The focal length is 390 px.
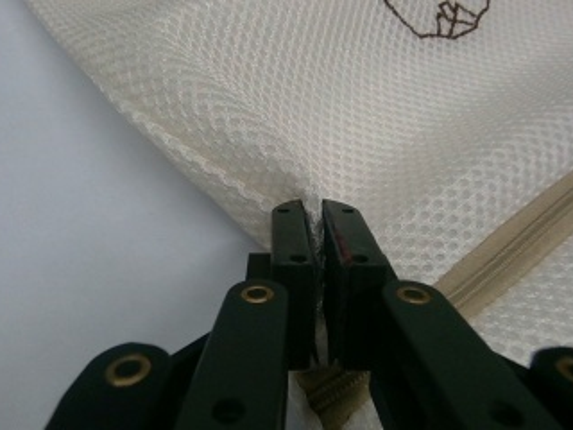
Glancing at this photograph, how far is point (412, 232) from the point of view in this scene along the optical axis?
0.352ft

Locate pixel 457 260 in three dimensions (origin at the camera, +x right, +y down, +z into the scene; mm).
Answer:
(46, 12, 106)

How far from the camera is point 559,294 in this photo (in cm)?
10.7

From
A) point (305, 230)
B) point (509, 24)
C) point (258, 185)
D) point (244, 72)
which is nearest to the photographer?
point (305, 230)

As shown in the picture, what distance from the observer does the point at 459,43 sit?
176 mm

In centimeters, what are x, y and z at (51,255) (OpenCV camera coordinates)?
(-7.2, 1.2, 11.7)

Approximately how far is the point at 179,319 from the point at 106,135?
0.253 ft

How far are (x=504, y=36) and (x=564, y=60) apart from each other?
27 millimetres

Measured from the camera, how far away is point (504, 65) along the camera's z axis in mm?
174

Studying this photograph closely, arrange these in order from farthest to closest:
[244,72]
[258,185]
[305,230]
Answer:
1. [244,72]
2. [258,185]
3. [305,230]

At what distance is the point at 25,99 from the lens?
14.9cm

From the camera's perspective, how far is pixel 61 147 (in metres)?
0.137

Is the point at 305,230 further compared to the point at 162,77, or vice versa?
the point at 162,77

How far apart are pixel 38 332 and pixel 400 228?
104 millimetres

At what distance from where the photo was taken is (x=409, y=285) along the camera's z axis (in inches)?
2.94

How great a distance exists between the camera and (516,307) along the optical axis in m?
0.106

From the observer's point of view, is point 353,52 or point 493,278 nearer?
point 493,278

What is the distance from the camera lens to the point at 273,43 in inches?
6.03

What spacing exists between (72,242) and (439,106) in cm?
14.6

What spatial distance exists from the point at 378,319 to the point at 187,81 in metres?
0.085

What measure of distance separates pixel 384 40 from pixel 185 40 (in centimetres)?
8.6

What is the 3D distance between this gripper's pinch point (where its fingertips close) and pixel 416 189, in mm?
37

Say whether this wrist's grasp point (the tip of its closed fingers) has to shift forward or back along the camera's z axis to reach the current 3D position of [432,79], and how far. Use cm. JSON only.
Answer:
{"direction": "forward", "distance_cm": 5.3}

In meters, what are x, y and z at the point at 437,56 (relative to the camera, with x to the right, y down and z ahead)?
(0.066, -0.070, 0.172)

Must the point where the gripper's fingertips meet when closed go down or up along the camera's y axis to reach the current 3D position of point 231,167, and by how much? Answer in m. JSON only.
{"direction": "up", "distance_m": 0.021}

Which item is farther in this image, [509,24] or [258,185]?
[509,24]

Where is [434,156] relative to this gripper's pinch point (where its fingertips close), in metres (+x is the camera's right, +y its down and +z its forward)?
(0.044, -0.027, 0.019)
